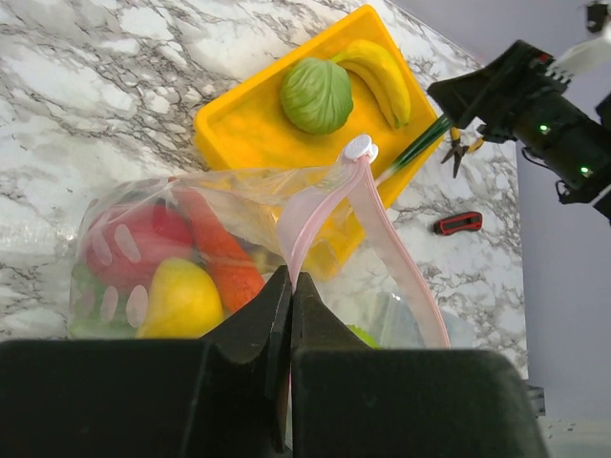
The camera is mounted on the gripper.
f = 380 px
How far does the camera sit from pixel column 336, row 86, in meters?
0.477 meters

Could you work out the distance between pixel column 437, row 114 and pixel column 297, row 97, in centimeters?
38.5 centimeters

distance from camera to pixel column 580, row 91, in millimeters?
828 millimeters

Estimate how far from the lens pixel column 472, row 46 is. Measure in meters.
0.825 meters

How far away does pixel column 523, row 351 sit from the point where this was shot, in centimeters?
80.8 centimeters

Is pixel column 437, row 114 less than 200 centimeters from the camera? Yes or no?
yes

